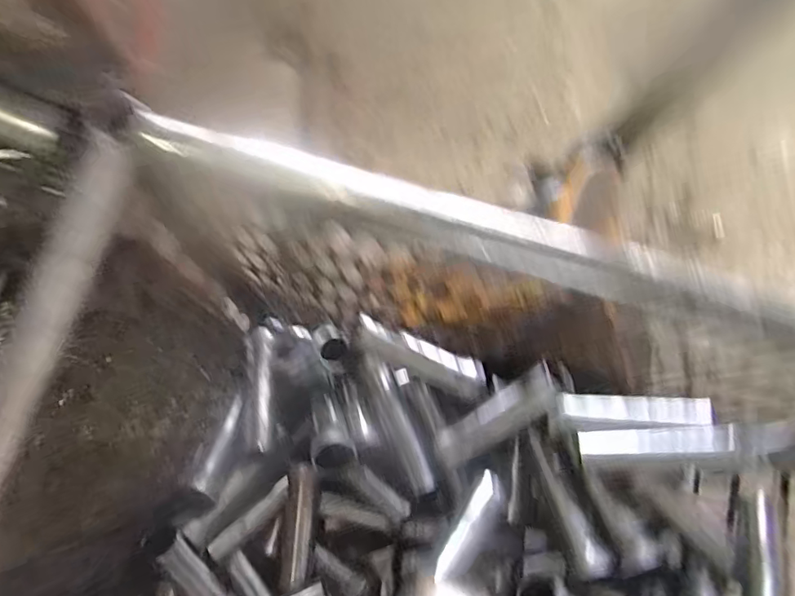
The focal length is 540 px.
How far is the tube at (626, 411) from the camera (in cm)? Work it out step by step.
Opposite edges: (557, 410), (715, 417)
Actual size ≈ 19.2 cm
Apparent size = √((715 − 557)² + (417 − 410)²) = 158 px
Depth = focal length × actual size / apparent size = 540 × 19.2 / 158 = 65.6 cm
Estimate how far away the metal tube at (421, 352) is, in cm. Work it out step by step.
Opposite edges: (357, 334), (487, 387)
Actual size ≈ 19.1 cm
Apparent size = √((487 − 357)² + (387 − 334)²) = 140 px
Depth = focal length × actual size / apparent size = 540 × 19.1 / 140 = 73.7 cm
